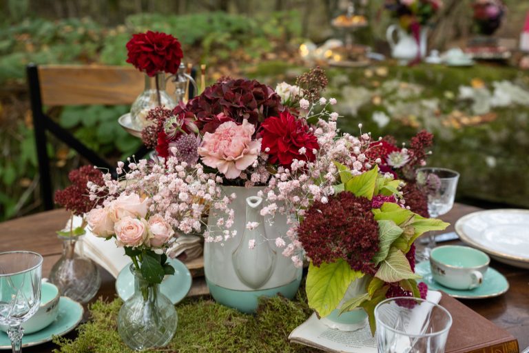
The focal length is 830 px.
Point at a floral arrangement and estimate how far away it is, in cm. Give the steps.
Position in the image: (362, 245)
Edge pixels: (341, 312), (377, 167)
Span in the image = √((377 - 341)² + (312 - 167)²) = 149 px
Actual span ≈ 19.8 cm
Distance = focal length · actual span / span in the image = 830 · 19.8 / 149 = 110.3 cm
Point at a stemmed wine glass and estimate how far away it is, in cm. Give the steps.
Position in the image: (437, 196)
Edge pixels: (428, 258), (440, 168)
Span in the image = √((440 - 428)² + (258 - 168)²) = 91 px
Actual span ≈ 16.4 cm
Distance = focal length · actual span / span in the image = 830 · 16.4 / 91 = 149.6 cm
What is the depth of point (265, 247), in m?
1.189
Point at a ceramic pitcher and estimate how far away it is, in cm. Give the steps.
Position in the image: (245, 262)
Edge pixels: (246, 187), (251, 311)
Span in the image = √((251 - 246)² + (311 - 187)²) = 124 px
Actual span ≈ 18.2 cm
Distance = focal length · actual span / span in the image = 830 · 18.2 / 124 = 121.8 cm
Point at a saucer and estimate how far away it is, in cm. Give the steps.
Position in the image: (480, 292)
Edge pixels: (417, 273), (507, 289)
Span in the image = √((507 - 417)² + (289 - 273)²) = 91 px
Actual span ≈ 15.3 cm
Distance = focal length · actual span / span in the image = 830 · 15.3 / 91 = 139.5 cm
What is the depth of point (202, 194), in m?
1.116
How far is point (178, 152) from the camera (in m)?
1.148
